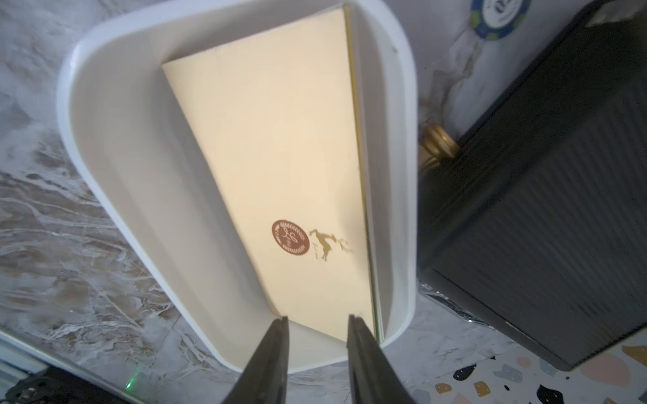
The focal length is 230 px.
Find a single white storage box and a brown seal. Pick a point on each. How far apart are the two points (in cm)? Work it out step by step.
Single white storage box: at (115, 157), depth ≈ 11.7 cm
Brown seal: at (290, 238), depth ≈ 15.9 cm
Gap across the image ≈ 9.7 cm
Depth gap = 15.9 − 11.7 = 4.2 cm
Straight-line distance = √(gap across the image² + depth gap²) = √(9.7² + 4.2²) = 10.6 cm
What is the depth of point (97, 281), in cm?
21.5
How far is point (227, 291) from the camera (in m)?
0.199
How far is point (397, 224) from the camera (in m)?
0.145
